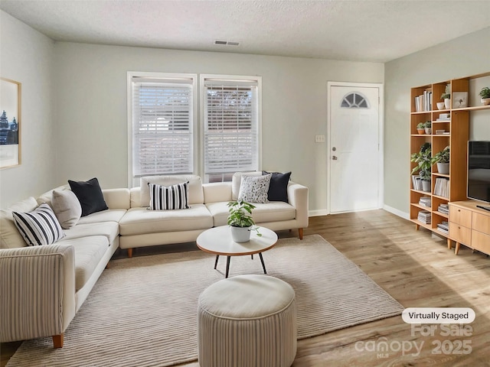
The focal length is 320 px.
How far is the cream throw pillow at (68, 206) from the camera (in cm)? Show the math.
Edges: (57, 189), (75, 225)
Actual size ≈ 39.1 cm
Size in the image = √((75 − 57)² + (225 − 189)²) = 40 px
Distance = focal length × actual size / size in the image = 320 × 39.1 / 40 = 312.8 cm
